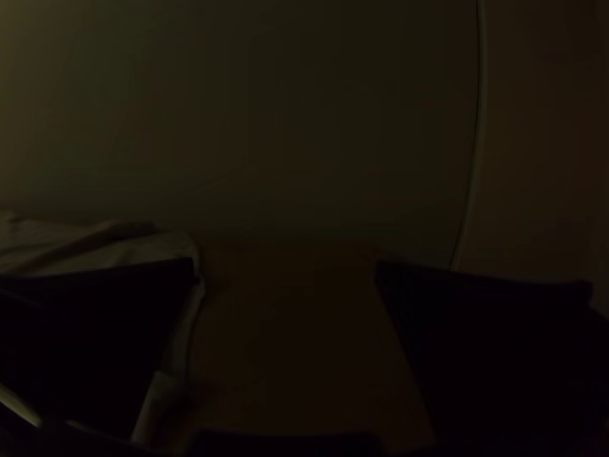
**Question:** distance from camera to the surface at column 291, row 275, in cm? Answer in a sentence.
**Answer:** Seen from the camera, the surface at column 291, row 275 lies at a depth of 43.9 centimeters.

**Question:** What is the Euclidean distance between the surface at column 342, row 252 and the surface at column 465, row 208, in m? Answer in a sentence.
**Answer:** distance from the surface at column 342, row 252 to the surface at column 465, row 208 is roughly 0.389 meters

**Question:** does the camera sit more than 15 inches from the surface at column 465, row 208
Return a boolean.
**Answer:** True

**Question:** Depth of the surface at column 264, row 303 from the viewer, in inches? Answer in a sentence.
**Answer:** Along the camera's viewing axis, the surface at column 264, row 303 is 14.1 inches out.

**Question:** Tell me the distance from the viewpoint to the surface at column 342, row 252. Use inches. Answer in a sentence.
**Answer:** The surface at column 342, row 252 is at a depth of 21.6 inches.

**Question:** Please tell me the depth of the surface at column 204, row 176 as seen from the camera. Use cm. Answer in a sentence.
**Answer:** The camera is separated from the surface at column 204, row 176 by 55.0 centimeters.

